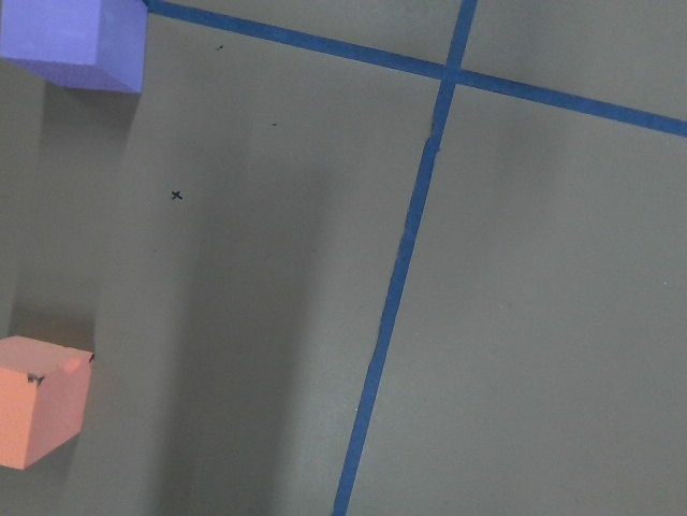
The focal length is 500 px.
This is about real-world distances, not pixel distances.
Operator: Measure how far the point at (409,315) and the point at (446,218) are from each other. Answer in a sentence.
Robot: The actual distance between the point at (409,315) and the point at (446,218) is close to 7.2 centimetres.
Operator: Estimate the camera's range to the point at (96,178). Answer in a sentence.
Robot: From where the picture was taken, the point at (96,178) is about 35.1 centimetres away.
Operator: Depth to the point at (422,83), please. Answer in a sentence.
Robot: The point at (422,83) appears at a camera distance of 34.0 centimetres.
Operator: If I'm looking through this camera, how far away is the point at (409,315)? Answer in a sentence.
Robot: Relative to the camera, the point at (409,315) sits at a depth of 34.8 centimetres.
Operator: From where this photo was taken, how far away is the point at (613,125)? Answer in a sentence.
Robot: The point at (613,125) appears at a camera distance of 33.7 centimetres.
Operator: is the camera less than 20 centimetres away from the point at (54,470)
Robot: No.
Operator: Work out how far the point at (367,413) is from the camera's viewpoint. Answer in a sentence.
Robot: The depth of the point at (367,413) is 35.3 centimetres.
